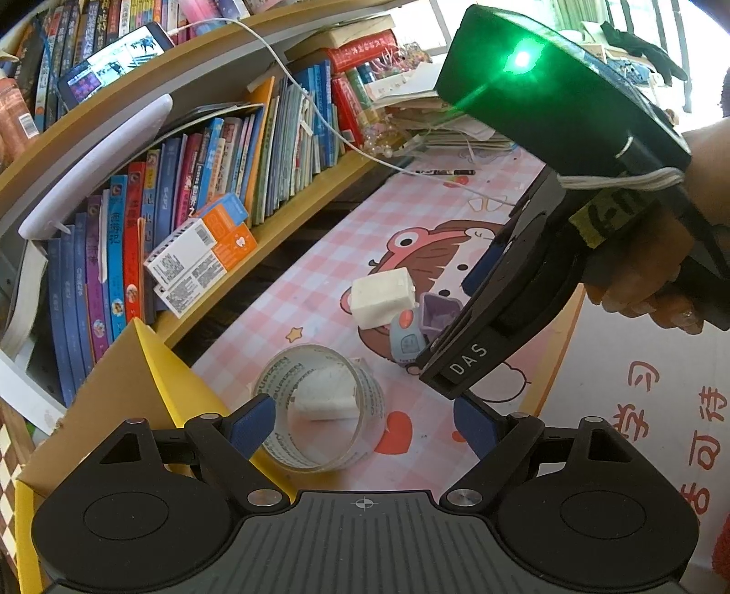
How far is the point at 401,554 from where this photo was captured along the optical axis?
0.04 metres

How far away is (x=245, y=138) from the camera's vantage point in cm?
43.4

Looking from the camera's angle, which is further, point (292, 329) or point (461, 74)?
point (292, 329)

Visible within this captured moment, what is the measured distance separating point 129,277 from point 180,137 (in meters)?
0.20

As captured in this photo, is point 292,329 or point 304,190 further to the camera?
point 304,190

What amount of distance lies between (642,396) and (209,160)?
0.53 metres

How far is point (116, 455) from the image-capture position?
6.9cm

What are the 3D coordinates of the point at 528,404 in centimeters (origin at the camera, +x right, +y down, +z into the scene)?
(10.8, 5.9, 20.4)

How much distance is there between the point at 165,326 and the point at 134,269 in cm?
8.7

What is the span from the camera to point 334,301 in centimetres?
35.6

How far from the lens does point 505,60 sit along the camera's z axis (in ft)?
0.20

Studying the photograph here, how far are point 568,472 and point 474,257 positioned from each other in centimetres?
28.4

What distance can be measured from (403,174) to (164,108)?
1.236ft

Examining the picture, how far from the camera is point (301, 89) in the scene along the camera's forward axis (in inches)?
18.13

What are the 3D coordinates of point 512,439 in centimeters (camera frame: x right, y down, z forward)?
(3.9, 3.3, 8.0)

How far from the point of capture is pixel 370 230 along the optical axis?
0.43 metres

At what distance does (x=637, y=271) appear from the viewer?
0.288 feet

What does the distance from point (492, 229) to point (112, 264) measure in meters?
0.46

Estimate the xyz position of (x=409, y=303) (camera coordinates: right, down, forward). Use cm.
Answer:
(3.6, -1.0, 28.5)

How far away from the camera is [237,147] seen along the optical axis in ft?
1.41

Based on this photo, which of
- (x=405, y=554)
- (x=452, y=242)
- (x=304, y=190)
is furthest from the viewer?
(x=304, y=190)

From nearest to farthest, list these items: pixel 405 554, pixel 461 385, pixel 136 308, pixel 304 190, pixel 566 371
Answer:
pixel 405 554, pixel 461 385, pixel 566 371, pixel 136 308, pixel 304 190

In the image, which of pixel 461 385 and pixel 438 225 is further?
pixel 438 225
